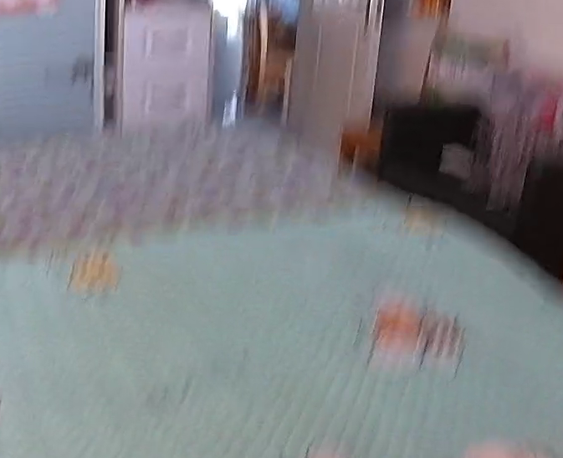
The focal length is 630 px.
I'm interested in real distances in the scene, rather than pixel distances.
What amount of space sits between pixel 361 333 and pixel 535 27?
181.2 centimetres

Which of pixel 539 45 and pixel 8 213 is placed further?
pixel 539 45

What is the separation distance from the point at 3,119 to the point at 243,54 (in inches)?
114.07

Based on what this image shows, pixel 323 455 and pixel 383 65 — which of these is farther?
pixel 383 65

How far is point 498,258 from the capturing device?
95.7 centimetres

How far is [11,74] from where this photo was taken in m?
2.15

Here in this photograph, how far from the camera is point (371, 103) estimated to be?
2.73m

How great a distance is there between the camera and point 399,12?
2713mm

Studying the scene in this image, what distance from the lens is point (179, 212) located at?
3.522 feet

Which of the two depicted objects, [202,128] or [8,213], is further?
[202,128]

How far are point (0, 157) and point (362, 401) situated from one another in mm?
1116

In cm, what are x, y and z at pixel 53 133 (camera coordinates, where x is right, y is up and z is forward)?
(-87.6, 40.0, 230.7)

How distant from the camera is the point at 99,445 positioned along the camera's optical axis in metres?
0.50

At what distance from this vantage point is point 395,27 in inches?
107.82

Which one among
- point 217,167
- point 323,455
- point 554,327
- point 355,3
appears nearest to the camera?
point 323,455

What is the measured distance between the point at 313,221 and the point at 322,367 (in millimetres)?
444

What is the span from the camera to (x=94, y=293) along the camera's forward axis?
765mm

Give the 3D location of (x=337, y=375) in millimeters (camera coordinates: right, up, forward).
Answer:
(58, -150, 630)

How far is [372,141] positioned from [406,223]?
45.04 inches

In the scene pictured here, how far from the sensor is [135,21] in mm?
2274

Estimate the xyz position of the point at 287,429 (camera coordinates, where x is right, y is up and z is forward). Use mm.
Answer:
(5, -179, 540)

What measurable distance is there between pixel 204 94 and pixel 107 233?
1630mm

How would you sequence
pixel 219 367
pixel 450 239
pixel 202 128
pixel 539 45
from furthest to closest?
1. pixel 539 45
2. pixel 202 128
3. pixel 450 239
4. pixel 219 367
